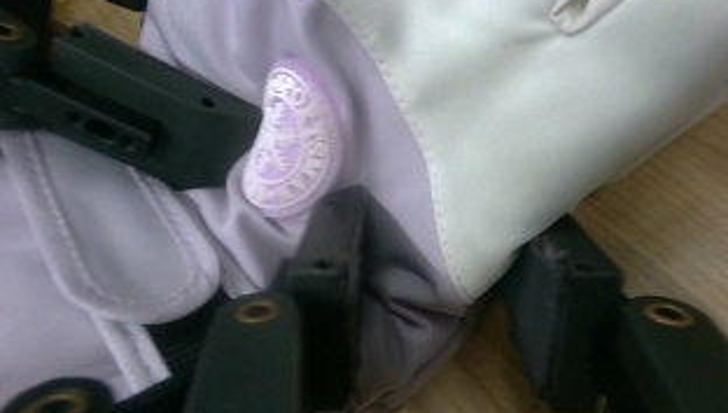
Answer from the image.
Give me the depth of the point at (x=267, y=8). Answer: 8.6 centimetres
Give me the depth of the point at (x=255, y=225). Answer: 9.6 centimetres
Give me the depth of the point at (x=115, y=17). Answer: 20.1 centimetres
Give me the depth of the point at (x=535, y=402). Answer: 10.0 centimetres
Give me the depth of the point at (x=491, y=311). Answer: 9.6 centimetres
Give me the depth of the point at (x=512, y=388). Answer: 10.3 centimetres
